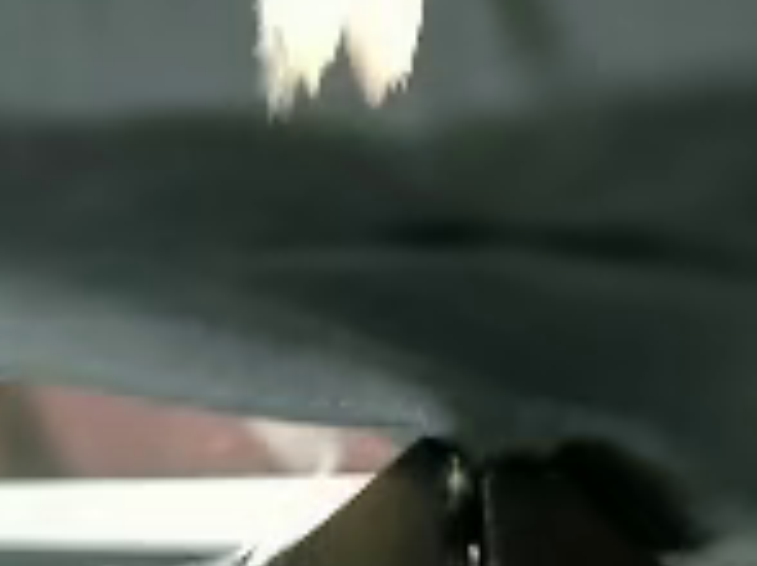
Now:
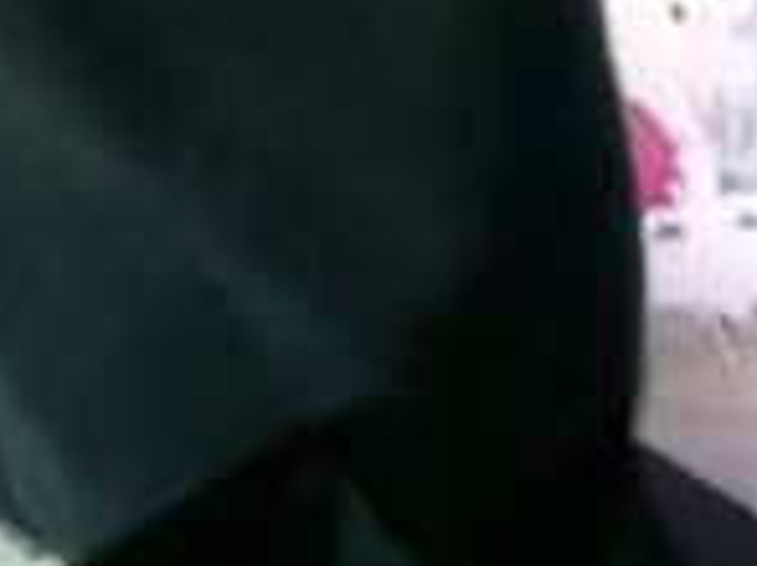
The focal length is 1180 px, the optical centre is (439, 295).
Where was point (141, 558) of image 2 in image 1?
on the gripper
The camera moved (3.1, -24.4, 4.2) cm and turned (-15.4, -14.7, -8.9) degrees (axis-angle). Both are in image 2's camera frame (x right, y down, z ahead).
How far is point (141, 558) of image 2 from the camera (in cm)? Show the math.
In image 1: it moves with the camera, so can't triangulate
Depth by eye: about 13.9 cm
